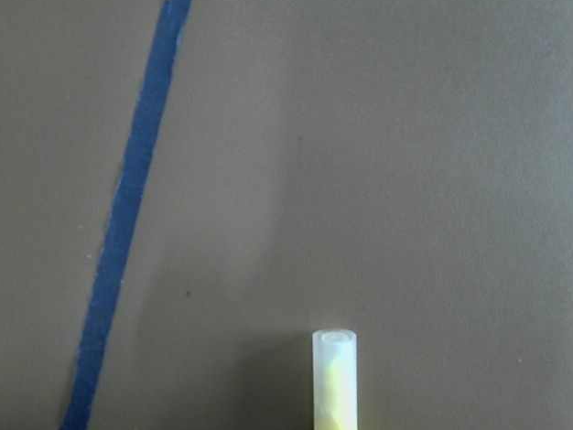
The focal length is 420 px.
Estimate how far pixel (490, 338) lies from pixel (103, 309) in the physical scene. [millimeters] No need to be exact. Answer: 148
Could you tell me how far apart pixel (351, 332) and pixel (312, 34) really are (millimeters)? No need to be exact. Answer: 112
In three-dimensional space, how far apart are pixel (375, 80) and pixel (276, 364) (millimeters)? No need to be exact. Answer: 113
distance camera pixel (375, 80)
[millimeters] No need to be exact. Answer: 155
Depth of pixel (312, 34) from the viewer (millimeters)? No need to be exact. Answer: 153
